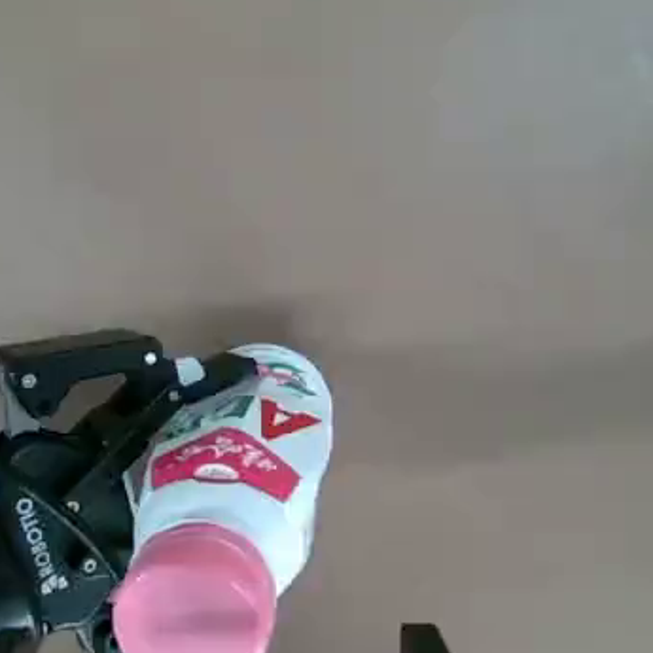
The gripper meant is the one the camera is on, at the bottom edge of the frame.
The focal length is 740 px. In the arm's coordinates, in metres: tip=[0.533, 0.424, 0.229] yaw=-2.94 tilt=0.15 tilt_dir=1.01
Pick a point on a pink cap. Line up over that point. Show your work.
Pink cap: at (195, 612)
Spot straight below the gripper: (240, 580)
Offset right in the picture ≈ -0.011 m
Offset up in the picture ≈ -0.007 m
Picture right, in the arm's axes = (cos(yaw), sin(yaw)) = (cos(-2.94), sin(-2.94)) = (-0.980, -0.200)
Picture up, in the arm's axes = (-sin(yaw), cos(yaw)) = (0.200, -0.980)
Move = offset right * picture right + offset up * picture up = -0.011 * (-0.980, -0.200) + (-0.007) * (0.200, -0.980) = (0.009, 0.009) m
Goal = tip + move = (0.533, 0.424) + (0.009, 0.009) = (0.542, 0.433) m
Distance to move = sqrt(0.009^2 + 0.009^2) = 0.013 m
Lined up already (within 0.02 m)? 0.013 < 0.02, so yes
